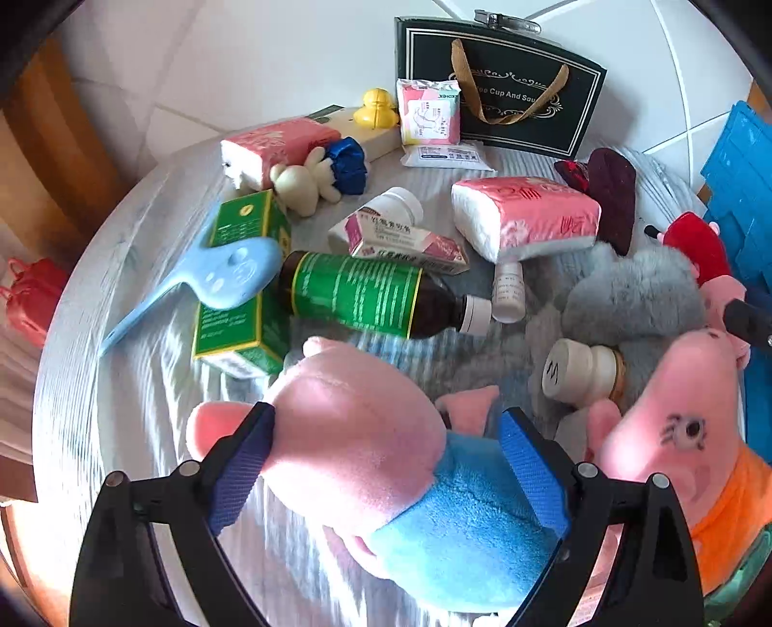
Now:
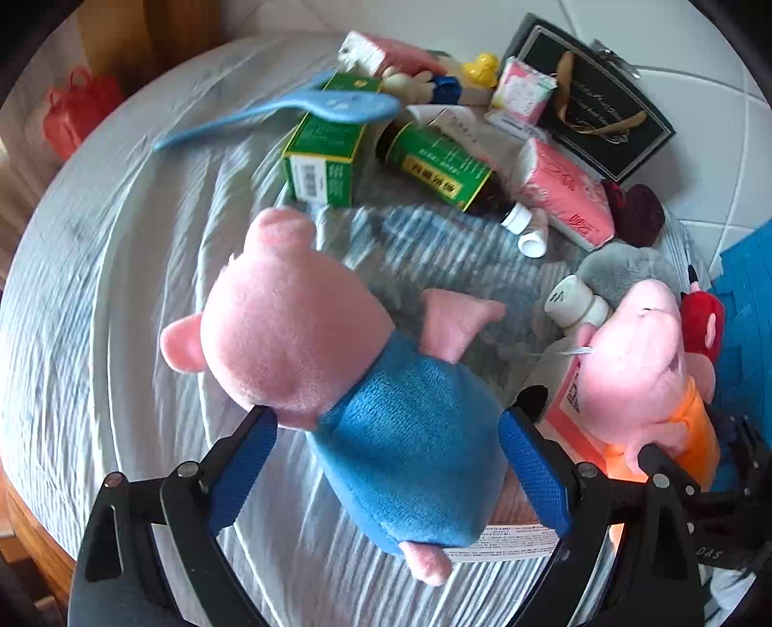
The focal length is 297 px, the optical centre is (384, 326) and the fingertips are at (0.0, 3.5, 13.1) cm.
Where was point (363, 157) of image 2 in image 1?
[278, 318]
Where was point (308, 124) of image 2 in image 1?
[204, 312]
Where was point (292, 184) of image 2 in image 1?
[224, 372]
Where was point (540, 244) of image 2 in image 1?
[517, 306]
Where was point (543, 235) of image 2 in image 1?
[517, 288]
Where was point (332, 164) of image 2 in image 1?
[244, 351]
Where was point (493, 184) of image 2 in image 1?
[429, 292]
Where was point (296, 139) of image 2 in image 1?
[199, 334]
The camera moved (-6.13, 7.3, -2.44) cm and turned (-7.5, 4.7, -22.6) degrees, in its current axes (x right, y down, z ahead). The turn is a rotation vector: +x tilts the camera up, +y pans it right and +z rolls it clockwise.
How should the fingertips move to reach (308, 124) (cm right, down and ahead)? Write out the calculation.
Match in image 1: (204, 312)
Lens distortion: noticeable, but triangulation still works here
Without the rotation = (204, 312) rotated by (7.5, -4.7, 22.6) degrees = (192, 192)
Shift in x = 192 - 308 = -116 px
Pixels from centre = 192 - 384 = -192 px
Depth = (focal length * move right - pixels from centre * move ahead) / shift = (297 * (-6.13) - (-192) * (-2.44)) / (-116) = (-1820.61 - 468.48) / (-116) = -2289.09 / (-116) = 19.7 cm
Right of the camera ≈ -6.3 cm
Down from the camera ≈ -16.6 cm
Offset = (right, down, depth) - fingertips = (-6.3, -16.6, 19.7) - (0.0, 3.5, 13.1) = (-6.3, -20.1, 6.6) cm
Between the fingers? no
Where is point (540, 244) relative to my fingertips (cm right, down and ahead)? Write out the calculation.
Match in image 1: (517, 306)
Lens distortion: too large to triangulate
Depth ≈ 24.0 cm
Right of the camera ≈ 14.4 cm
Down from the camera ≈ -7.6 cm
Offset = (right, down, depth) - fingertips = (14.4, -7.6, 24.0) - (0.0, 3.5, 13.1) = (14.4, -11.1, 10.9) cm
Between the fingers? no
